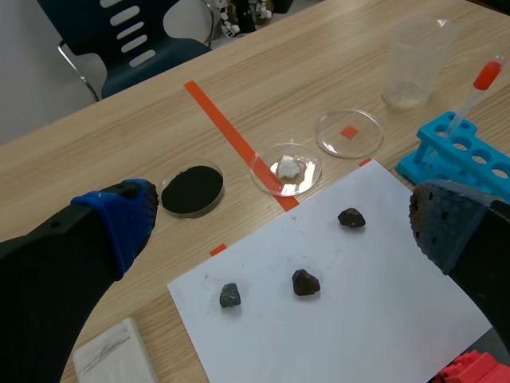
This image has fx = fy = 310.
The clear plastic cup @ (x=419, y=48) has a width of 6.6 centimetres.
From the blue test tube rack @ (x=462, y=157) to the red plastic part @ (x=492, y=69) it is 8.3 centimetres.
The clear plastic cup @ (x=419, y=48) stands 9.5 centimetres high.
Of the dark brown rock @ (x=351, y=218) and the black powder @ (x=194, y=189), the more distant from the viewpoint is the black powder.
